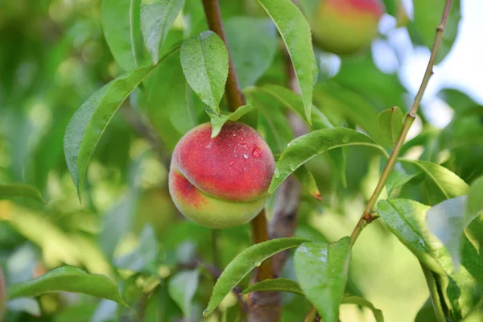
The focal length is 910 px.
Query: Tell me if the ripe peach at column 220, row 175 would slide into a 20 centimeters opening without touching the sides. (yes/no)
Result: yes
Query: How far into the scene is the narrow leaf at column 96, row 122, counting from the camera?
Result: 55.2 centimeters
